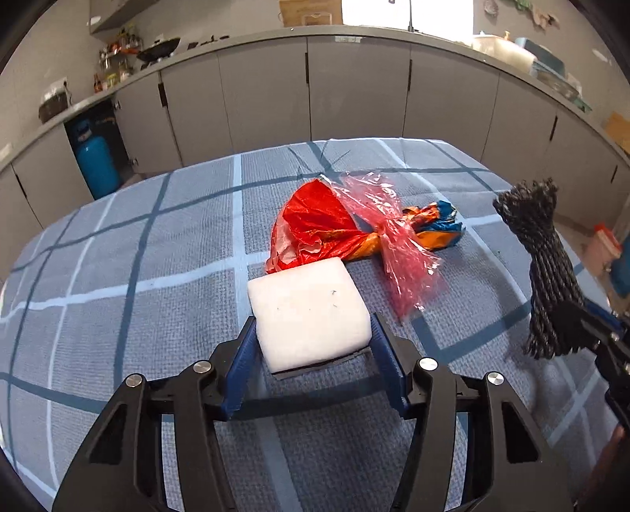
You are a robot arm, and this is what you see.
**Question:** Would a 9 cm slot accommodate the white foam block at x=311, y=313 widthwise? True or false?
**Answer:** True

